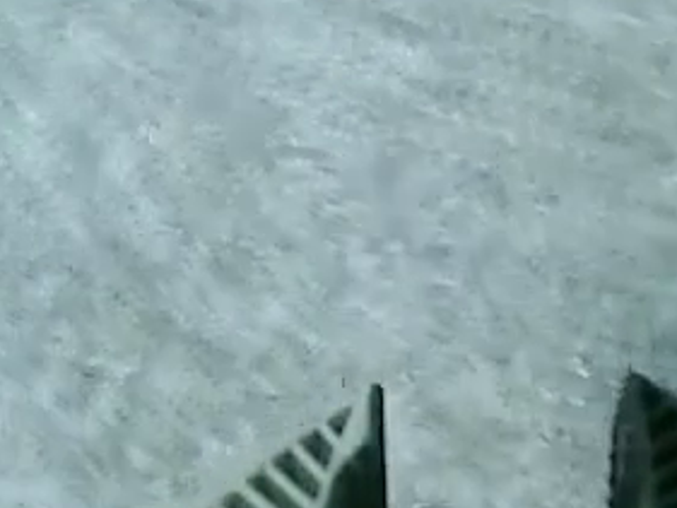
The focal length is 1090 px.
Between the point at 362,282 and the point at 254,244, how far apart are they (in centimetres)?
2.3

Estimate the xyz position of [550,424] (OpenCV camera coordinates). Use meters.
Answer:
(0.034, 0.028, 0.176)

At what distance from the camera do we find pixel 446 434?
0.183 m

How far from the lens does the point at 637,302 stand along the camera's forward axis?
171mm

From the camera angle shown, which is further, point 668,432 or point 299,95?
point 299,95

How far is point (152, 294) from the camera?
209 mm

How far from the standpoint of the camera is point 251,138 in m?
0.202

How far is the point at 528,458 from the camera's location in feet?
0.580

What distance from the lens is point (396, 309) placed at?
188 mm

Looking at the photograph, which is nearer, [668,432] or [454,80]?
[668,432]

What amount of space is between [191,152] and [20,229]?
0.131ft

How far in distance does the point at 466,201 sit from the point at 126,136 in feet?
0.228

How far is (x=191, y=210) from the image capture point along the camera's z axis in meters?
0.207

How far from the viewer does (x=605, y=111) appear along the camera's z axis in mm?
175

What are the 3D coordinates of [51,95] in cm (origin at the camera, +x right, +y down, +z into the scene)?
(-5.5, -3.1, 22.1)

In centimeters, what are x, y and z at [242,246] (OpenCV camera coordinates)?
(-1.7, -0.1, 20.2)

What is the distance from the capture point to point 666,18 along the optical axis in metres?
0.171

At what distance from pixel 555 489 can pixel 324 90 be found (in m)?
0.080

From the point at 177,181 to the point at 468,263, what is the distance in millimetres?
59
